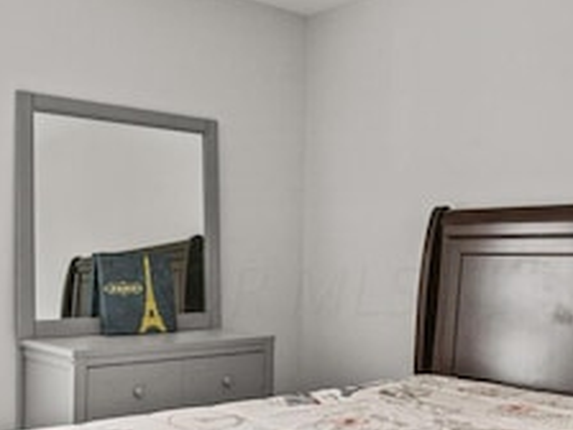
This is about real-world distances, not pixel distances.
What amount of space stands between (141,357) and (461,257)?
53.5 inches

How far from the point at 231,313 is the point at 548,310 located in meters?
1.56

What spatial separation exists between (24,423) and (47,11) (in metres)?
1.67

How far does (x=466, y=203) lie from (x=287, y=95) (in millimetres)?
1186

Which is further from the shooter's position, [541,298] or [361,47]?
[361,47]

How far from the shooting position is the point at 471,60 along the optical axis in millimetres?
3643

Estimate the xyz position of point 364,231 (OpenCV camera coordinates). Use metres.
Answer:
(0.37, 0.09, 4.05)

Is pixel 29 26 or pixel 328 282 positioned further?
pixel 328 282

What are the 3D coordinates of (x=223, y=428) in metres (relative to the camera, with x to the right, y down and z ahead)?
(-0.17, 0.57, 2.20)

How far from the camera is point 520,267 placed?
10.6 ft

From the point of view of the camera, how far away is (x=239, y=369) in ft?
11.5

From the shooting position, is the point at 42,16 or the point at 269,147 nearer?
the point at 42,16

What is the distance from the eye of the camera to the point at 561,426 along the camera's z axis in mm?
2387

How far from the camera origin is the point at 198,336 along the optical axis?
3.56m

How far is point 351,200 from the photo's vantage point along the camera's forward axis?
13.5 ft

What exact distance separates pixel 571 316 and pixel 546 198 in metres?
0.52

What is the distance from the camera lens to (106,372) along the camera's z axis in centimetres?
307

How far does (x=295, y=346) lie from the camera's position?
432cm

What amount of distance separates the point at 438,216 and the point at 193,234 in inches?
44.1

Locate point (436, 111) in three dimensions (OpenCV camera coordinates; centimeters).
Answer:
(65, -45, 377)

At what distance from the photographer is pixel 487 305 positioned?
10.9 ft
